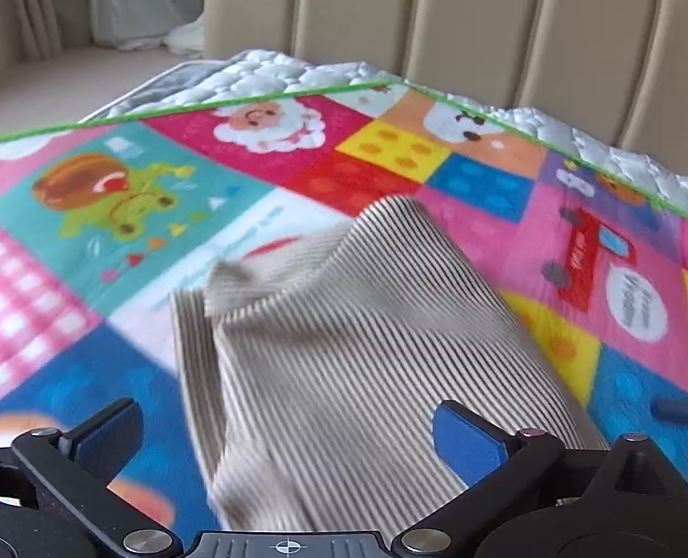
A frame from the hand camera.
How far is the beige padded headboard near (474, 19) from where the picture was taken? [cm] 61.3
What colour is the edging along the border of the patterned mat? The edging of the mat is green.
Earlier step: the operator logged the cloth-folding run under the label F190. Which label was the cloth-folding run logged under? The run was logged under the label F190.
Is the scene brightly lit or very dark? The scene is brightly lit.
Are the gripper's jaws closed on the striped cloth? No, the jaws are open and not closed on the cloth.
